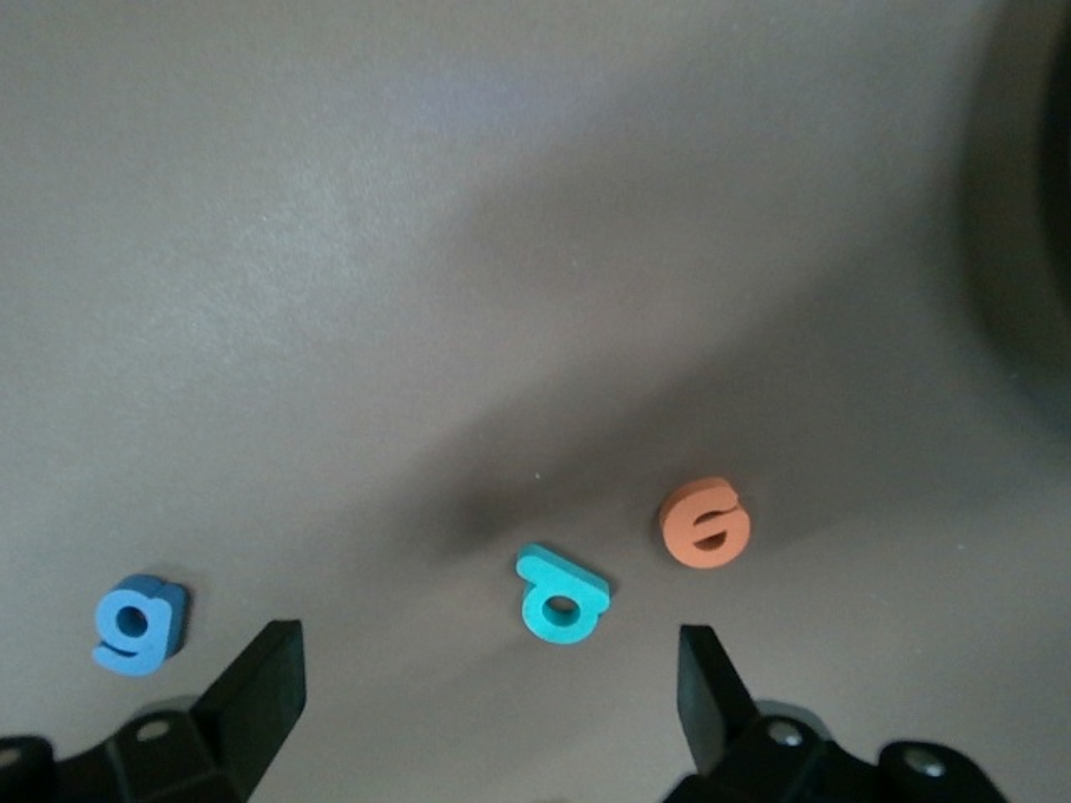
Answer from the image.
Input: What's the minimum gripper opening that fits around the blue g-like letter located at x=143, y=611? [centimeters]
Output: The estimated width of the blue g-like letter located at x=143, y=611 is 2.6 cm.
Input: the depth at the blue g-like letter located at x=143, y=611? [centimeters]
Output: Looking through the camera, the blue g-like letter located at x=143, y=611 is about 20.3 cm away.
